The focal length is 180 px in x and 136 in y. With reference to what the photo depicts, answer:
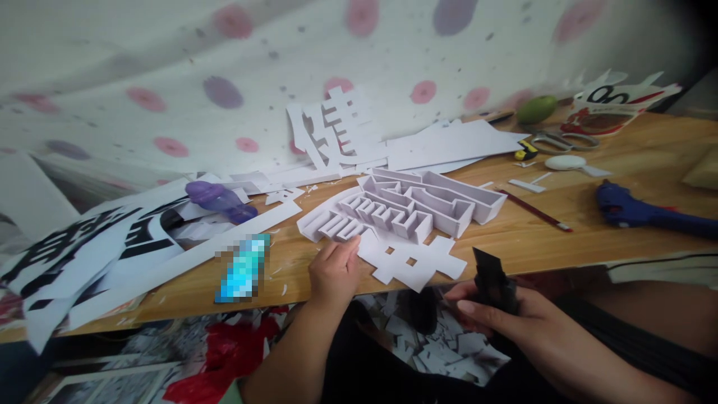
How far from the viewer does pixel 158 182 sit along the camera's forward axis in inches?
27.59

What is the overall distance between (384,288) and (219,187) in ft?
1.50

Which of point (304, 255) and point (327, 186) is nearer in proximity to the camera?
point (304, 255)

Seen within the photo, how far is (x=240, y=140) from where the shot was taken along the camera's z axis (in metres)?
0.59

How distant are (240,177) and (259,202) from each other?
6.74 inches

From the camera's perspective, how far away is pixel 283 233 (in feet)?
1.37

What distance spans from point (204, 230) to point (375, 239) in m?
0.47

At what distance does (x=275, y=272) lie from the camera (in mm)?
336

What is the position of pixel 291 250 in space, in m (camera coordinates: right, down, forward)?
(-0.143, 0.143, 0.373)

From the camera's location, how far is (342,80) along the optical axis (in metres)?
0.48

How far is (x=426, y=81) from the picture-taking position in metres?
0.50

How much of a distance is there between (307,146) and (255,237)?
386 mm

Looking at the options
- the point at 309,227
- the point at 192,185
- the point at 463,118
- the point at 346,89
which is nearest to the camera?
the point at 309,227

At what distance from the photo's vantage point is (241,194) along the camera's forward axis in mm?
587

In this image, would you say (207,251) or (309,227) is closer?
(309,227)

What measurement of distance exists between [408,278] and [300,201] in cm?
37.4

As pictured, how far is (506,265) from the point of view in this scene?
9.53 inches

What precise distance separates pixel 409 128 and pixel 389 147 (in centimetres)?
13.0

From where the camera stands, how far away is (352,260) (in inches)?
10.13

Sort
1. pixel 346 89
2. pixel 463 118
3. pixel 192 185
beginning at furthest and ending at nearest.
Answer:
pixel 463 118 > pixel 346 89 > pixel 192 185

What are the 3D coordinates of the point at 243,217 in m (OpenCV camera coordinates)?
(-0.312, 0.062, 0.475)

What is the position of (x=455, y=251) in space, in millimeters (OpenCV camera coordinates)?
(150, 106, 272)
